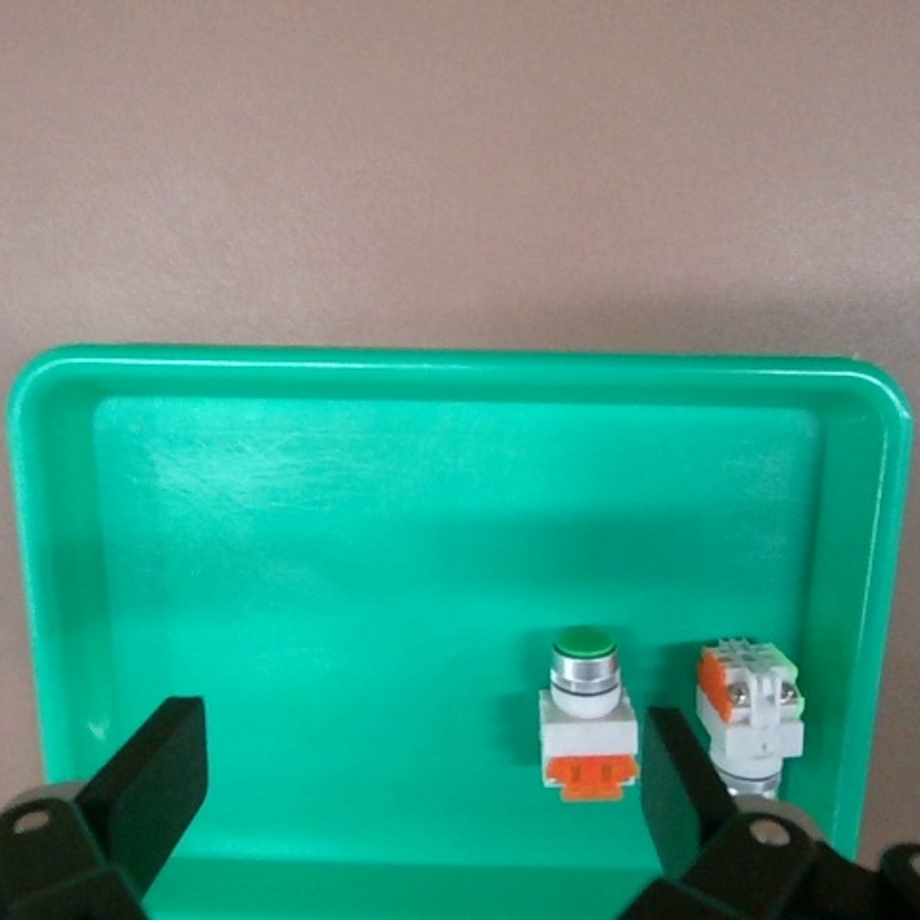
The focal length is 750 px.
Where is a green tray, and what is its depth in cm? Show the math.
Location: (344, 547)
Opposite edges: (33, 632), (884, 632)
Size in pixels = 884 − 33 = 851 px
Real size ≈ 33.4 cm
Depth = focal length × real size / size in pixels = 750 × 33.4 / 851 = 29.4 cm
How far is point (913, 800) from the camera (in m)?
0.330
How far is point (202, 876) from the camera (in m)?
0.331
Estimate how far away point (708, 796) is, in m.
0.116
